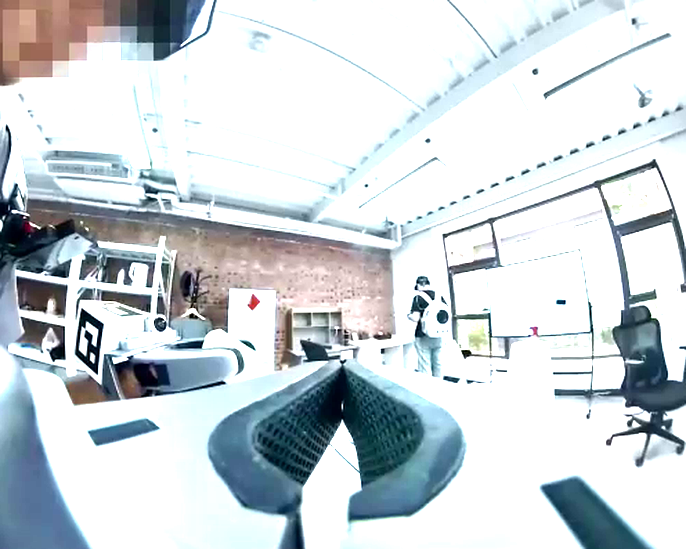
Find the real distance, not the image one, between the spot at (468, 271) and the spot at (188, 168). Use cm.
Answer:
Straight line: 444 centimetres.
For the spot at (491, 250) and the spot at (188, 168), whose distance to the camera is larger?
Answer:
My answer is the spot at (491, 250).
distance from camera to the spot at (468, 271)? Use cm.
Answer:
Estimated at 331 centimetres.
